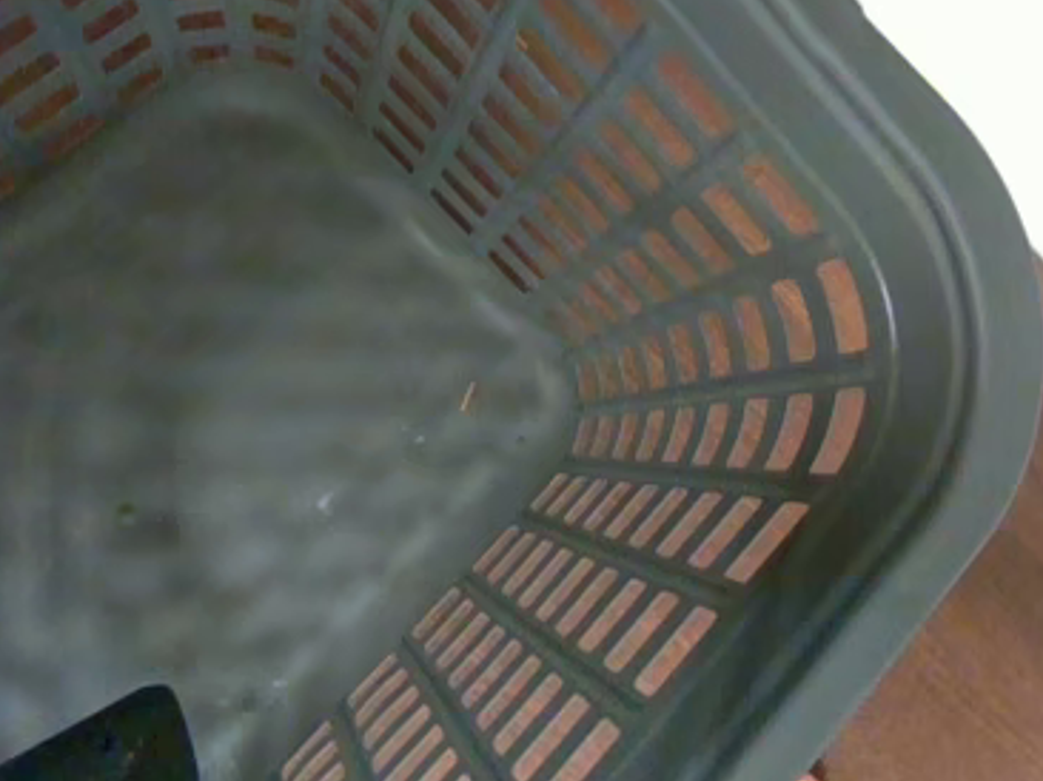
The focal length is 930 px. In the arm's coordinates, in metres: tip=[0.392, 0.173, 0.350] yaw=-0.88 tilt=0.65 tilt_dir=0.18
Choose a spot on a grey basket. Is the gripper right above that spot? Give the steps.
Grey basket: pixel (534, 243)
Spot straight below the gripper: (386, 551)
Gap right in the picture ≈ 0.048 m
Gap up in the picture ≈ 0.127 m
Picture right, in the arm's axes = (cos(yaw), sin(yaw)) = (cos(-0.88), sin(-0.88)) = (0.637, -0.771)
Picture up, in the arm's axes = (-sin(yaw), cos(yaw)) = (0.771, 0.637)
Move = gap right × picture right + gap up × picture up = 0.048 × (0.637, -0.771) + 0.127 × (0.771, 0.637) = (0.128, 0.044) m
New position = tip + move = (0.392, 0.173) + (0.128, 0.044) = (0.520, 0.217) m
Distance to move = √(0.128² + 0.044²) = 0.135 m
Lined up (within 0.02 m)? 0.135 ≥ 0.02, so no
